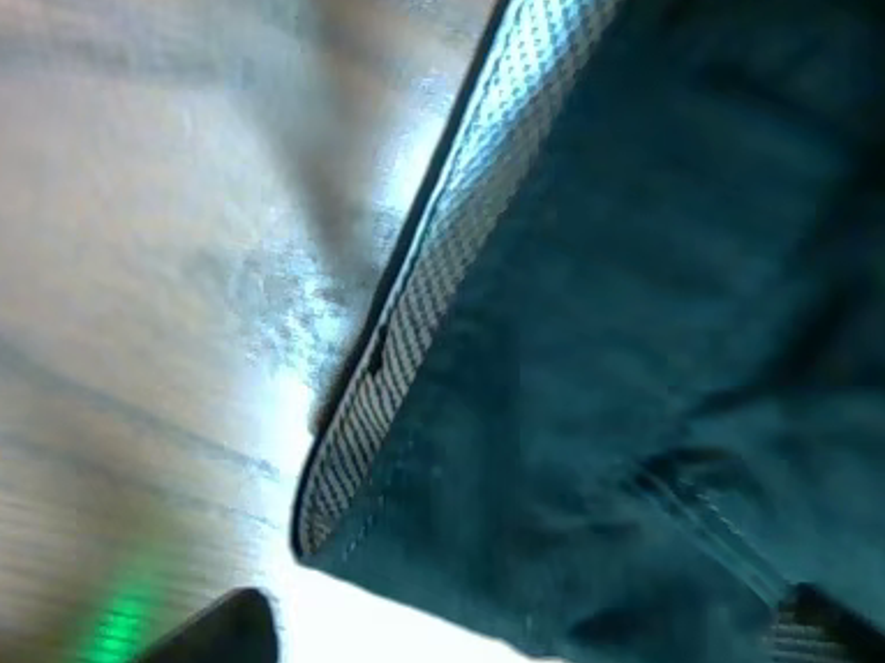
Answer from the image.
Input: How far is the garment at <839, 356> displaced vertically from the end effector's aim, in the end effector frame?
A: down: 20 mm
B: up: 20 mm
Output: B: up: 20 mm
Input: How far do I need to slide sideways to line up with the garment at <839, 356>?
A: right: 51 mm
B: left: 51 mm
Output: A: right: 51 mm
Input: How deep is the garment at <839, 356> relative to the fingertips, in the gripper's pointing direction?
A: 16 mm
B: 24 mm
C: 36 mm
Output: C: 36 mm
